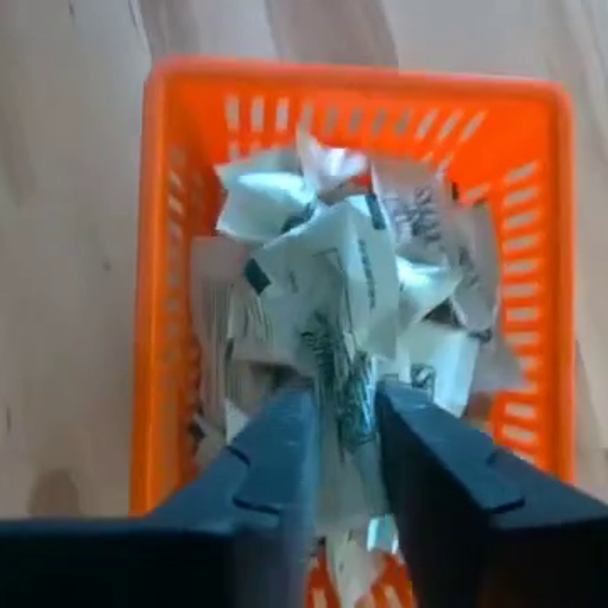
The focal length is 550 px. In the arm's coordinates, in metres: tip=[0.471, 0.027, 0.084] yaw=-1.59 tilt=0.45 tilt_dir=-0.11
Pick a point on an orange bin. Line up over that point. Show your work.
Orange bin: at (173, 304)
Where the gripper would land: (333, 389)
Error right in the picture: about -0.043 m
Error up in the picture: about 0.022 m
Picture right, in the arm's axes = (cos(yaw), sin(yaw)) = (cos(-1.59), sin(-1.59)) = (-0.019, -1.000)
Picture up, in the arm's axes = (-sin(yaw), cos(yaw)) = (1.000, -0.019)
Move = error right * picture right + error up * picture up = -0.043 * (-0.019, -1.000) + 0.022 * (1.000, -0.019) = (0.023, 0.043) m
New position = tip + move = (0.471, 0.027) + (0.023, 0.043) = (0.494, 0.070) m
Distance to move = sqrt(0.023^2 + 0.043^2) = 0.049 m
Lined up to begin with (within 0.02 m)? 0.049 >= 0.02, so no
